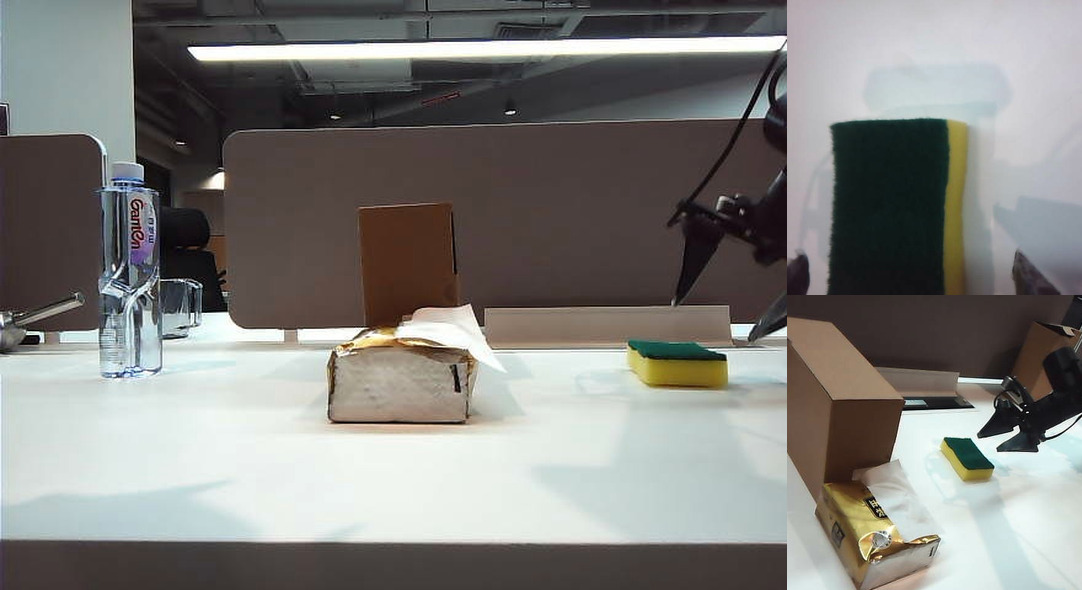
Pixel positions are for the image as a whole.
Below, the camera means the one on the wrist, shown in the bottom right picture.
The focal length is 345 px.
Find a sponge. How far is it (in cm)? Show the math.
Location: (967, 457)
Endpoints: (947, 437), (984, 481)
Size in the image = √((984 - 947)² + (481 - 437)²) = 57 px
True size ≈ 12.0 cm
Depth = focal length · true size / size in the image = 345 · 12.0 / 57 = 72.6 cm
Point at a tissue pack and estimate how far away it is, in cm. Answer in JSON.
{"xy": [875, 534], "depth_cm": 40.0}
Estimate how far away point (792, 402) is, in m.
0.48
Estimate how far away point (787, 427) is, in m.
0.52
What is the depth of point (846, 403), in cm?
39.2
